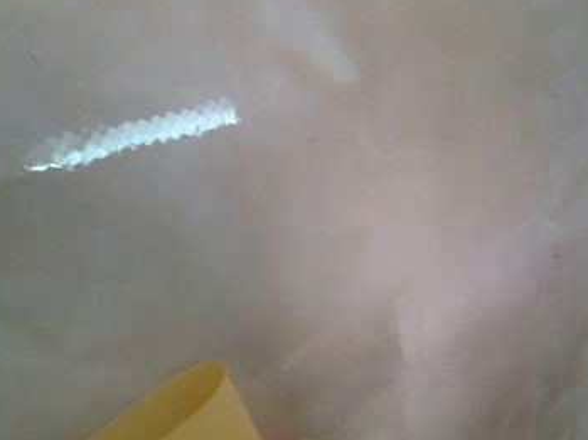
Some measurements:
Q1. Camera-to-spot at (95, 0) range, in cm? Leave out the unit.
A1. 6.9

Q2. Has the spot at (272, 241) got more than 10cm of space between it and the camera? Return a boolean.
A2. false

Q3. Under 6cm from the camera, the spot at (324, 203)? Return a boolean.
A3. false

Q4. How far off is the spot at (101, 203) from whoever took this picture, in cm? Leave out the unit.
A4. 7.2

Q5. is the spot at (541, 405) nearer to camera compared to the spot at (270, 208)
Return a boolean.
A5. false

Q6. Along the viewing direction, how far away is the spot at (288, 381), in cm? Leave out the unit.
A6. 9.0

